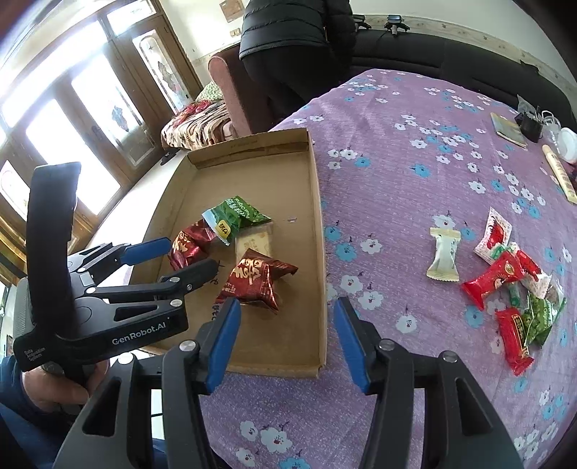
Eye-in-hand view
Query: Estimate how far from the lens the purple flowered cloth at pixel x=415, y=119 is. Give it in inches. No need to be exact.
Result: 12 inches
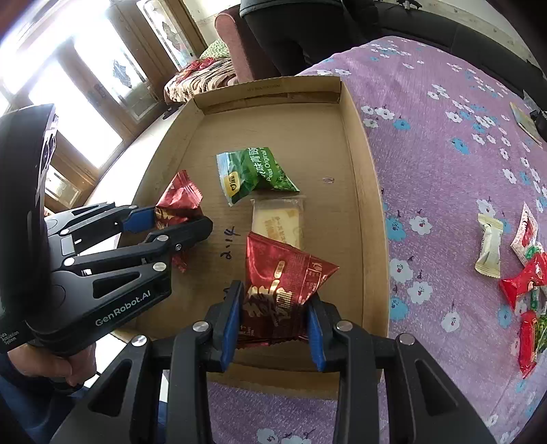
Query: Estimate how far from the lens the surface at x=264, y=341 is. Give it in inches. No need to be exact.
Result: 4 inches
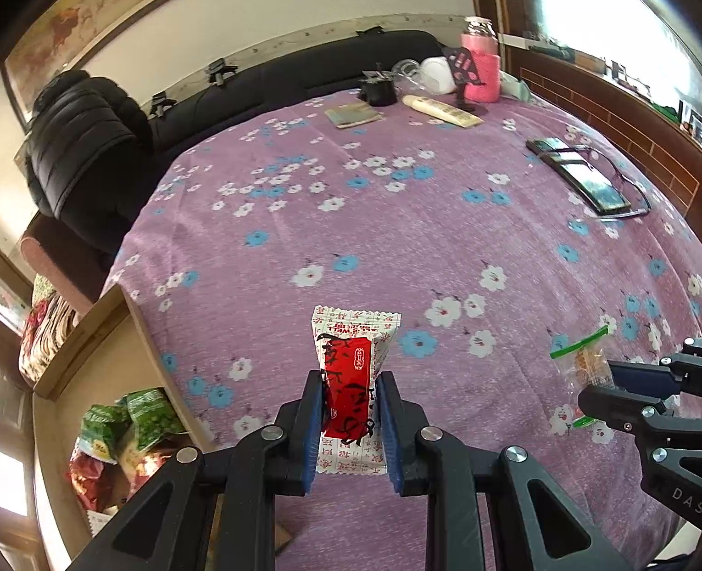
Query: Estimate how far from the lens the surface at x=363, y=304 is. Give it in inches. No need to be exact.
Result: 8 inches
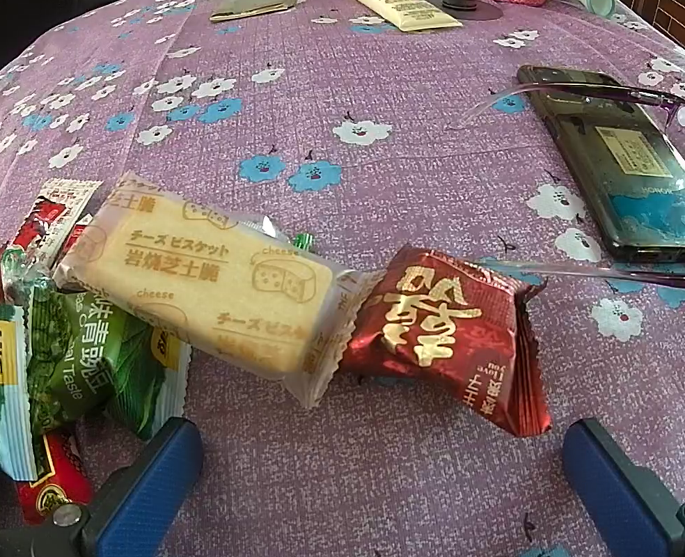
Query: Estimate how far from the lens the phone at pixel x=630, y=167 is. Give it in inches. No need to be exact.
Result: 6 inches
